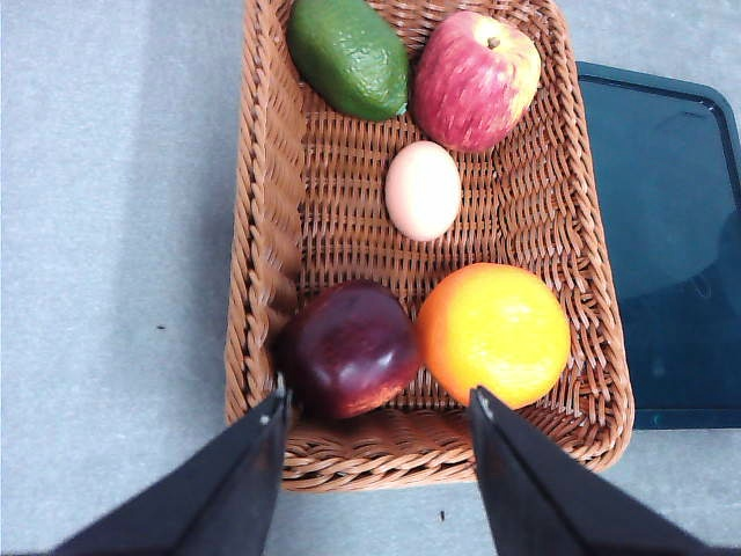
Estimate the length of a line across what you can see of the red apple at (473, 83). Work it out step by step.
Actual span ≈ 6.6 cm
Edges: (421, 57), (525, 109)
Apparent span = sqrt((525 - 421)^2 + (109 - 57)^2) = 116 px
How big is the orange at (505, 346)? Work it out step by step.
Actual span ≈ 7.4 cm
Edges: (441, 282), (548, 389)
Apparent span = sqrt((548 - 441)^2 + (389 - 282)^2) = 151 px
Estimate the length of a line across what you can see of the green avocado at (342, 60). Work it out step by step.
Actual span ≈ 6.6 cm
Edges: (294, 60), (408, 60)
Apparent span = 408 - 294 = 114 px
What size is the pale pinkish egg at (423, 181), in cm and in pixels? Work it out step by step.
Actual span ≈ 5.7 cm
Edges: (423, 141), (423, 240)
Apparent span = 240 - 141 = 99 px
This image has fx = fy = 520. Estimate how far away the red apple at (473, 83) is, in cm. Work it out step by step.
Distance = focal length * actual span / apparent span = 520 * 6.6 / 116 = 29.6 cm
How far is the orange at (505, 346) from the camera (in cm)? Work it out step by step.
Distance = focal length * actual span / apparent span = 520 * 7.4 / 151 = 25.5 cm
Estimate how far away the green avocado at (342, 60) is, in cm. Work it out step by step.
Distance = focal length * actual span / apparent span = 520 * 6.6 / 114 = 30.1 cm
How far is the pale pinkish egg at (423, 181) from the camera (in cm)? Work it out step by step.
Distance = focal length * actual span / apparent span = 520 * 5.7 / 99 = 29.9 cm
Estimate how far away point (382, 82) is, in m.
0.299
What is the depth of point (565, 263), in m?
0.299
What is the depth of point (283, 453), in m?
0.115
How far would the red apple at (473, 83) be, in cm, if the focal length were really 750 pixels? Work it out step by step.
Distance = focal length * actual span / apparent span = 750 * 6.6 / 116 = 42.7 cm
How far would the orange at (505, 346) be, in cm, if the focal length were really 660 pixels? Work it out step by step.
Distance = focal length * actual span / apparent span = 660 * 7.4 / 151 = 32.3 cm
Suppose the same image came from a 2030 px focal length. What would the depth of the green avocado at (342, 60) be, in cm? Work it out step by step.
Distance = focal length * actual span / apparent span = 2030 * 6.6 / 114 = 117.5 cm
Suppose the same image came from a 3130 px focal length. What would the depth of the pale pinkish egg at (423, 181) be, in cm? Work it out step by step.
Distance = focal length * actual span / apparent span = 3130 * 5.7 / 99 = 180.2 cm
